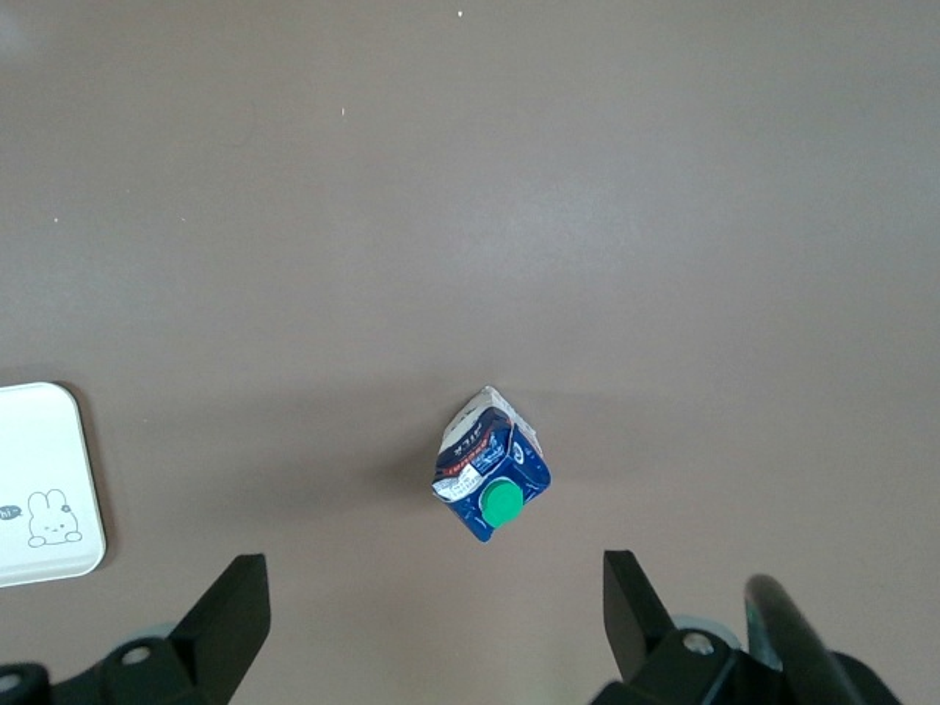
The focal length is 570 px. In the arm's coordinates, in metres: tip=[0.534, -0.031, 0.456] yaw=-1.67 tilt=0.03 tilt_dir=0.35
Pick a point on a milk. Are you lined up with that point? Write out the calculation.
Milk: pixel (494, 482)
Going straight down, the gripper lands at: (464, 371)
Gap right in the image ≈ 0.025 m
Gap up in the image ≈ -0.061 m
Image right, in the arm's axes = (cos(yaw), sin(yaw)) = (cos(-1.67), sin(-1.67)) = (-0.099, -0.995)
Image up, in the arm's axes = (-sin(yaw), cos(yaw)) = (0.995, -0.099)
Move = gap right × image right + gap up × image up = 0.025 × (-0.099, -0.995) + (-0.061) × (0.995, -0.099) = (-0.063, -0.019) m
New position = tip + move = (0.534, -0.031) + (-0.063, -0.019) = (0.471, -0.050) m
Distance to move = √((-0.063)² + (-0.019)²) = 0.066 m
Lined up (within 0.02 m)? 0.066 ≥ 0.02, so no
